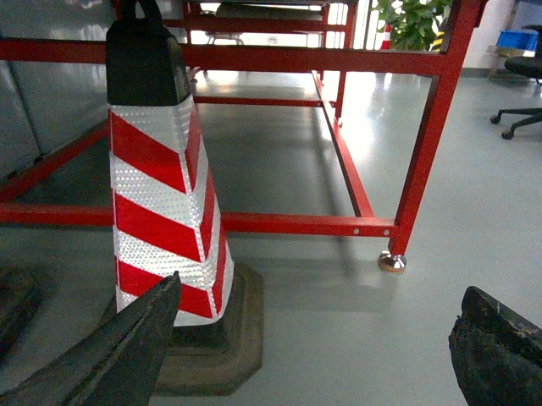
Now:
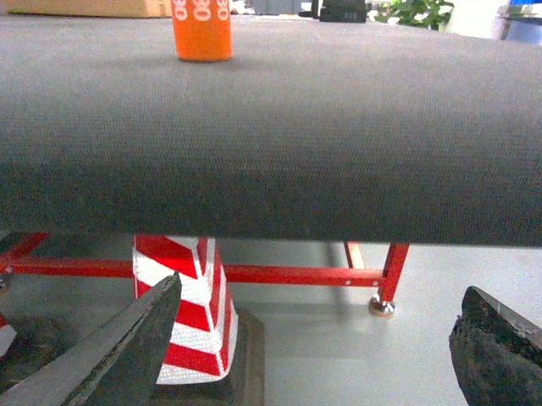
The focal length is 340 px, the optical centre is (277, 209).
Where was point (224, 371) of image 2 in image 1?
[217, 314]
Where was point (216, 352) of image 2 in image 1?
[207, 288]
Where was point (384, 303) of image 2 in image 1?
[395, 257]
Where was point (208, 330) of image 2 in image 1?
[198, 260]
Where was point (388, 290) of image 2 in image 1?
[399, 243]
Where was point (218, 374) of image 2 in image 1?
[210, 316]
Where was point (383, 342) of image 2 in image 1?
[393, 298]
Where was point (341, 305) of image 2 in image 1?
[348, 261]
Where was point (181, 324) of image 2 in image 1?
[167, 251]
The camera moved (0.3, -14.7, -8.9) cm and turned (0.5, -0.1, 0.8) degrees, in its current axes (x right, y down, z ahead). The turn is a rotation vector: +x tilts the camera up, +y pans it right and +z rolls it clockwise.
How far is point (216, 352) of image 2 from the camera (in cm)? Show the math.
Match in image 1: (207, 288)
Lens distortion: small
Without the rotation = (207, 288) rotated by (-0.5, 0.1, -0.8) degrees = (209, 292)
Shift in y = 292 - 352 = -60 px
Pixels from centre = 292 - 209 = 83 px
Depth = (focal length × move down - pixels from centre × move ahead) / shift = (340 × (-14.7) - 83 × (-8.9)) / (-60) = (-4998 - (-738.7)) / (-60) = -4259.3 / (-60) = 71.0 cm
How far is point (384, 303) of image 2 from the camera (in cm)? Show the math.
Match in image 1: (395, 257)
Lens distortion: small
Without the rotation = (395, 257) rotated by (-0.5, 0.1, -0.8) degrees = (396, 258)
Shift in y = 258 - 303 = -45 px
Pixels from centre = 258 - 209 = 49 px
Depth = (focal length × move down - pixels from centre × move ahead) / shift = (340 × (-14.7) - 49 × (-8.9)) / (-45) = (-4998 - (-436.1)) / (-45) = -4561.9 / (-45) = 101.4 cm
